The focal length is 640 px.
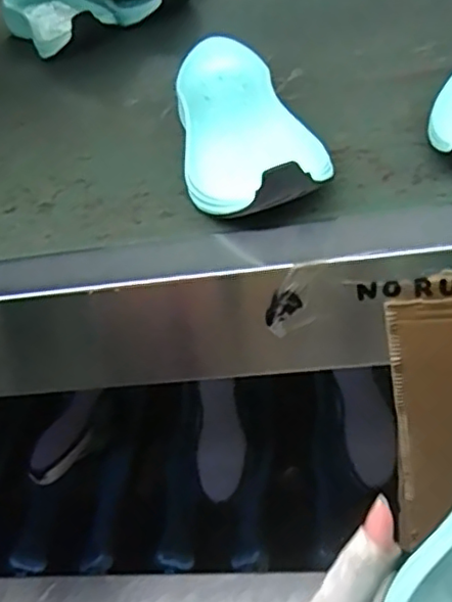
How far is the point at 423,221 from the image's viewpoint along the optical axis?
1.217 ft

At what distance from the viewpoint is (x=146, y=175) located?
479 millimetres

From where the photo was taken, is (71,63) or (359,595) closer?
(359,595)

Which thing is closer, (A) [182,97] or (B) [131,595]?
(A) [182,97]

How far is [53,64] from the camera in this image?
690 mm

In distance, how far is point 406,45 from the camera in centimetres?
53.7

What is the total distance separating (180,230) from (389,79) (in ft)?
0.721

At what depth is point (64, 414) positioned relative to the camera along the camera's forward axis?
2.786 feet

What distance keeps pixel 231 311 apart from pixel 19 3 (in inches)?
17.78

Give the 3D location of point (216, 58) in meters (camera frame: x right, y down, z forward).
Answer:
(-0.007, -0.186, 0.502)

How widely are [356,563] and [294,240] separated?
7.19 inches

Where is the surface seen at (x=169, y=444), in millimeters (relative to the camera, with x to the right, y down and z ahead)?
(-73, 186, 821)

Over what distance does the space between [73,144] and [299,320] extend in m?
0.273

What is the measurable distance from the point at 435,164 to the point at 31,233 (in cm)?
27.7

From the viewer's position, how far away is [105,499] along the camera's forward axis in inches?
31.89

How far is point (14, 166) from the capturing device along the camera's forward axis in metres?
0.539

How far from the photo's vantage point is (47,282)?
0.402 meters

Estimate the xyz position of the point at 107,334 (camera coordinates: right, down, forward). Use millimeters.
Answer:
(-117, 34, 633)

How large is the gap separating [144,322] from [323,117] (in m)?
0.270

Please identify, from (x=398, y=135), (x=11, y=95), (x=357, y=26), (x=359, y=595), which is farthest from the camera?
(x=11, y=95)

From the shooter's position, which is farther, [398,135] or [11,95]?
[11,95]

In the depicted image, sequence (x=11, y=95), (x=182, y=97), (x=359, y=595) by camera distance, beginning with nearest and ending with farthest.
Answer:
(x=359, y=595)
(x=182, y=97)
(x=11, y=95)

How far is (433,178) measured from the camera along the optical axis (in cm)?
39.8
